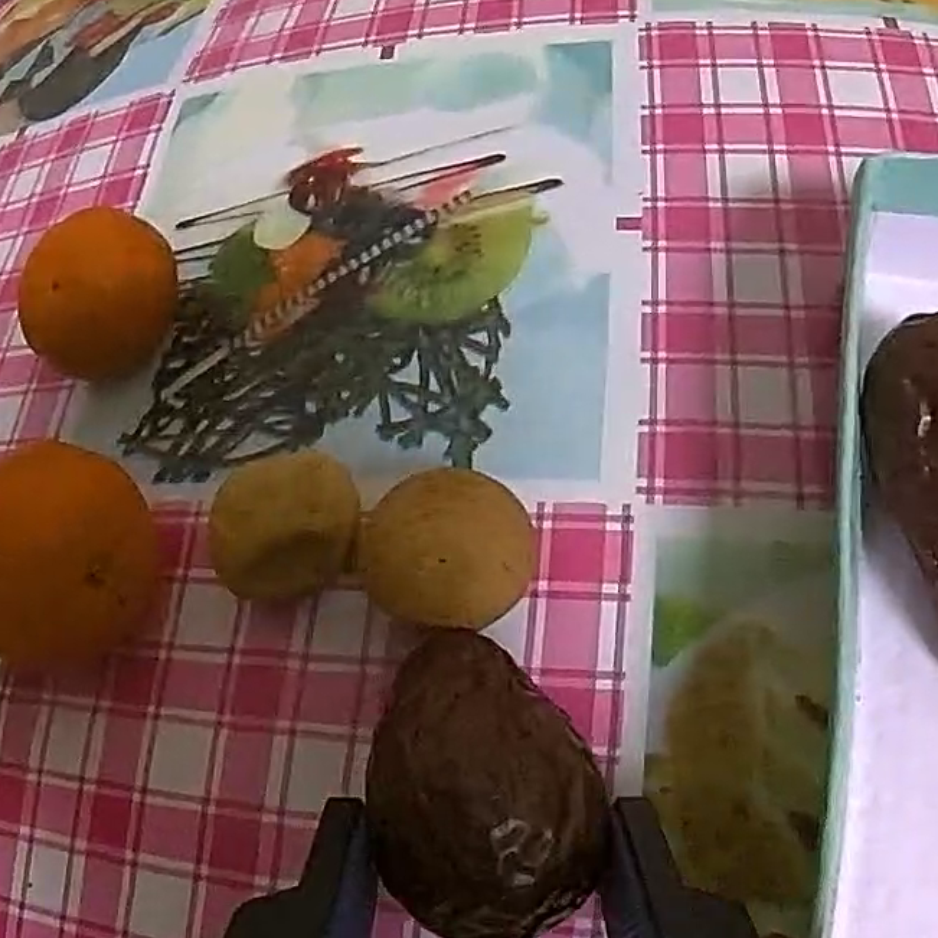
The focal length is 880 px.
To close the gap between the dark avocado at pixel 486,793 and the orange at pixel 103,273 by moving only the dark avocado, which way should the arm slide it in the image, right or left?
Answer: left
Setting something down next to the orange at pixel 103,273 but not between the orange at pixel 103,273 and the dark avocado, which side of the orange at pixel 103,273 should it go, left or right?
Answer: left
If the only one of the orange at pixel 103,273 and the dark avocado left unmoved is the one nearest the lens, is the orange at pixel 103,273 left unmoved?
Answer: no
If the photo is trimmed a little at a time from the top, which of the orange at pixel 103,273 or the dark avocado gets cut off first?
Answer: the orange
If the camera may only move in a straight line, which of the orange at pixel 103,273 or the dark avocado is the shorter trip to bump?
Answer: the dark avocado
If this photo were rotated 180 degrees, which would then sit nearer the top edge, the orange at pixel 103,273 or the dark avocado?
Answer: the dark avocado
